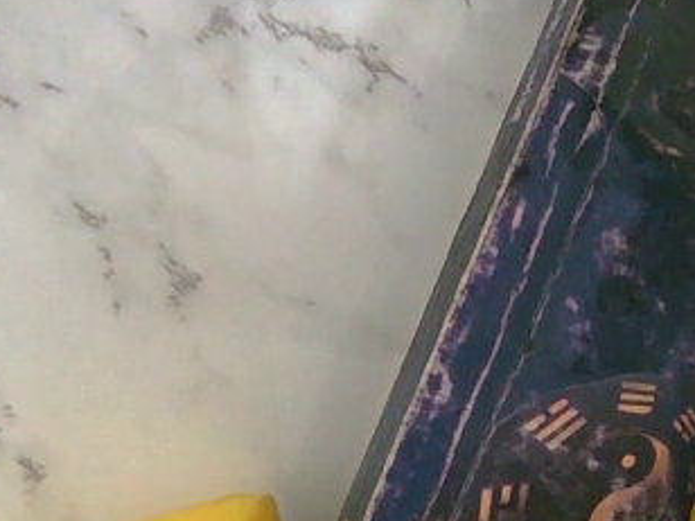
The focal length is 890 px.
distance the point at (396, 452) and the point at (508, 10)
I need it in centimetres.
5.1
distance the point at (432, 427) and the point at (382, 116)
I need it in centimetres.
3.5
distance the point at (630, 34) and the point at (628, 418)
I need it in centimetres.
3.9
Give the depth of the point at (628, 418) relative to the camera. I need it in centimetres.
8.6
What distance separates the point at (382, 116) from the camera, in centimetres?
9.7
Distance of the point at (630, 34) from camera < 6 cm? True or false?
false
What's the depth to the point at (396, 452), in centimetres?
8.4
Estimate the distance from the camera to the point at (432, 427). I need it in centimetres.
8.4
